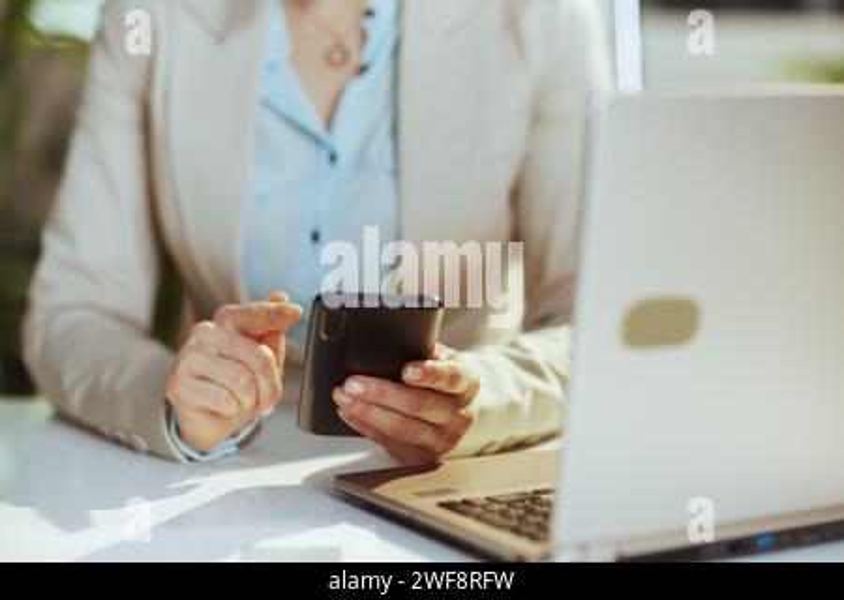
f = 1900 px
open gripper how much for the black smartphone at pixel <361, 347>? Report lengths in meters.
0.07 m

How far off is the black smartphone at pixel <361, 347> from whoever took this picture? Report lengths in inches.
47 in

